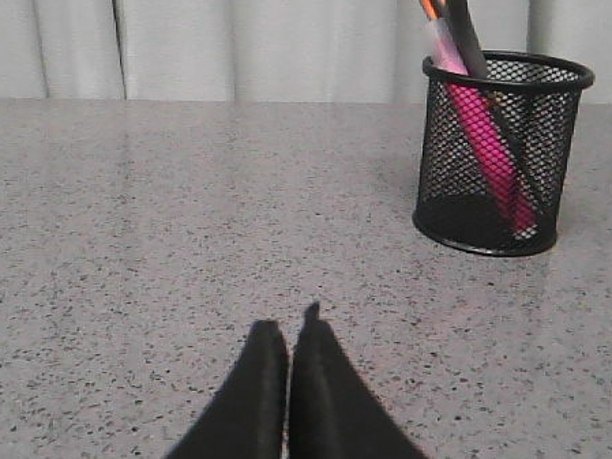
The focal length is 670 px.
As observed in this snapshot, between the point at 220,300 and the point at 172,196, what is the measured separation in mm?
132

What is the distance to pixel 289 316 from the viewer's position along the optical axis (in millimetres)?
309

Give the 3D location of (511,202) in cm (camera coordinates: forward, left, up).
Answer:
(35.9, -10.9, 1.5)

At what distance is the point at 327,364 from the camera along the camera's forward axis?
9.6 centimetres

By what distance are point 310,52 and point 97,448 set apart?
49.3 centimetres

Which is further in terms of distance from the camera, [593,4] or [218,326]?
[593,4]

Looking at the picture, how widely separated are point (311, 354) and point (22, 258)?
0.291 meters

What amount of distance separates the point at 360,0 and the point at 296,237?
32.1 centimetres

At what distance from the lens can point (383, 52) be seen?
642 millimetres

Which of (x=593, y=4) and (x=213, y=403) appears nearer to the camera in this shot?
(x=213, y=403)

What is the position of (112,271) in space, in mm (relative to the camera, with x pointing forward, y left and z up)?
(340, 98, -21)

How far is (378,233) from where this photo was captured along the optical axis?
391 mm

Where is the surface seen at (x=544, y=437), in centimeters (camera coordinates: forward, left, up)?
(24.8, -8.4, -7.3)

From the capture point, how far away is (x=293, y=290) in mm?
330

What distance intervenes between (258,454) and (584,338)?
0.264 m

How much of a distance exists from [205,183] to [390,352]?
0.214 meters

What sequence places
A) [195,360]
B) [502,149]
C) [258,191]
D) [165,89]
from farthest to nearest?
1. [165,89]
2. [258,191]
3. [502,149]
4. [195,360]

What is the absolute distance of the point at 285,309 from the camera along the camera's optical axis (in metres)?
0.314

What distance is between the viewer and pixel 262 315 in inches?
12.18

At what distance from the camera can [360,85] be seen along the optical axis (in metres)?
0.656

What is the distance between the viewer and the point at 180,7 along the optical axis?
603 millimetres

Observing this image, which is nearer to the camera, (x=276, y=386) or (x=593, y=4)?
(x=276, y=386)

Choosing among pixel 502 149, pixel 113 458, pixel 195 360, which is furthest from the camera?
pixel 502 149
